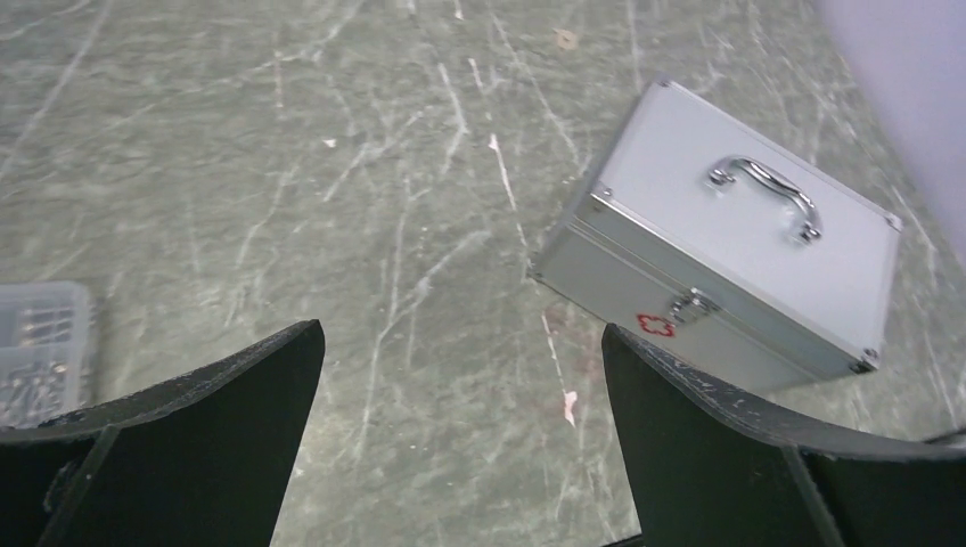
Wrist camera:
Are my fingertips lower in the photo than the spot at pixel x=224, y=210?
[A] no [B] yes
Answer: B
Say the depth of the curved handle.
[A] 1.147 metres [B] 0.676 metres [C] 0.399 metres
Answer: C
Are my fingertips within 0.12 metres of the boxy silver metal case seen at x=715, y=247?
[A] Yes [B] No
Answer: B
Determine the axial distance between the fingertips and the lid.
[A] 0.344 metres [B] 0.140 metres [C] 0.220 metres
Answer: C
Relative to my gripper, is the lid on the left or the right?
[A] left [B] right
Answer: B
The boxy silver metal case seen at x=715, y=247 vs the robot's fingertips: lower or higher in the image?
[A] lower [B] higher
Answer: B
